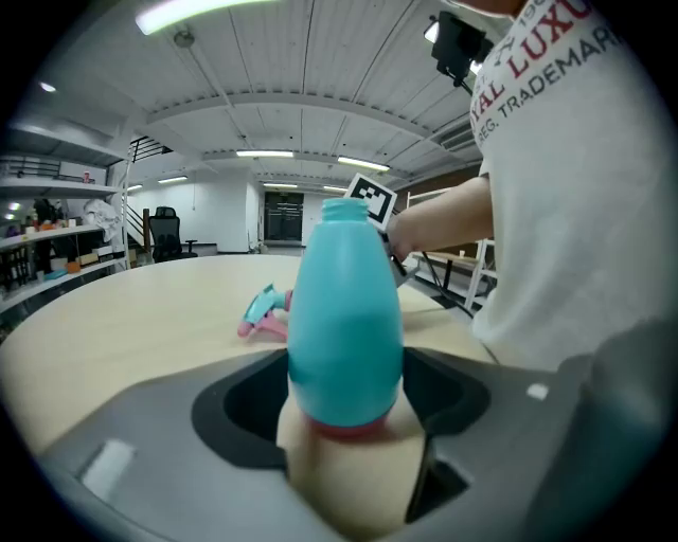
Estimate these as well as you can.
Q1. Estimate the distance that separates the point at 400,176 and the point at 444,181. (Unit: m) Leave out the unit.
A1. 1.467

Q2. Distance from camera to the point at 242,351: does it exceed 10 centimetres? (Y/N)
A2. Y

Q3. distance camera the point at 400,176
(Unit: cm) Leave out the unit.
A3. 411.4

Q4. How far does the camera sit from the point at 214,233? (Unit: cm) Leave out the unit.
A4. 444.6

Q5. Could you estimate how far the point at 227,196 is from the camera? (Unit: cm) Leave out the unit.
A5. 424.8

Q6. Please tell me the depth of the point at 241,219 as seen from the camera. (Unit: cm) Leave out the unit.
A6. 462.2

